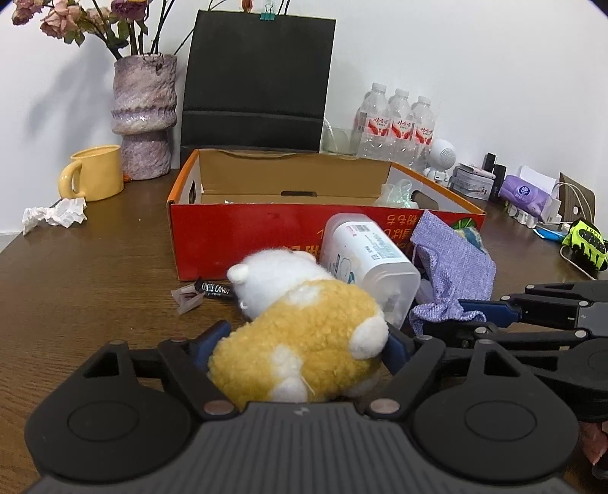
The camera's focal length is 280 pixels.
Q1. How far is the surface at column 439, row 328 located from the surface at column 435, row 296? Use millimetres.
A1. I'd say 37 mm.

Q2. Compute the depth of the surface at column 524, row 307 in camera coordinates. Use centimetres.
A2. Roughly 14.9 cm from the viewpoint.

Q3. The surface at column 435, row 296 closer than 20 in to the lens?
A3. yes

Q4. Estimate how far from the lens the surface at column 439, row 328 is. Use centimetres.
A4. Somewhere near 16.5 cm.

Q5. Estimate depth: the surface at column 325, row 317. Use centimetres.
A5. Looks like 12.0 cm.

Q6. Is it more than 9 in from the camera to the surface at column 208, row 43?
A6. yes

